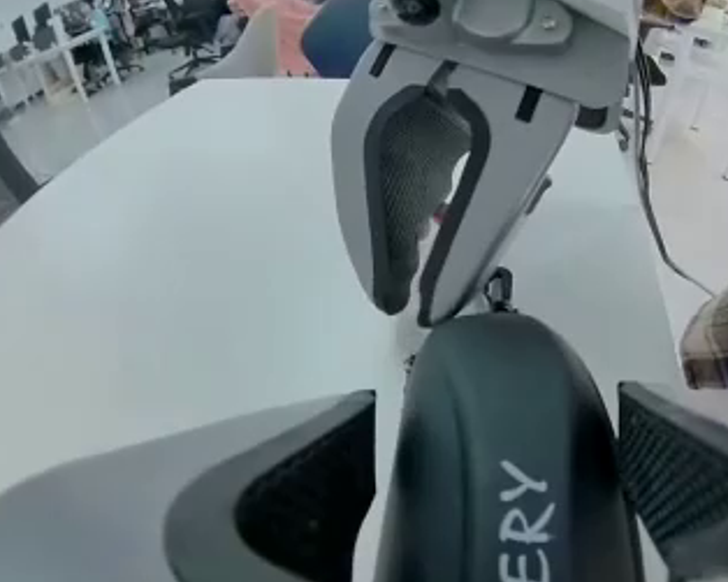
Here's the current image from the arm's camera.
| the surface at (x=659, y=156) minus the surface at (x=631, y=307) depth | 133 cm |
| the surface at (x=372, y=205) depth (from camera) | 14 cm |
| estimated depth of the surface at (x=685, y=31) | 88 cm |
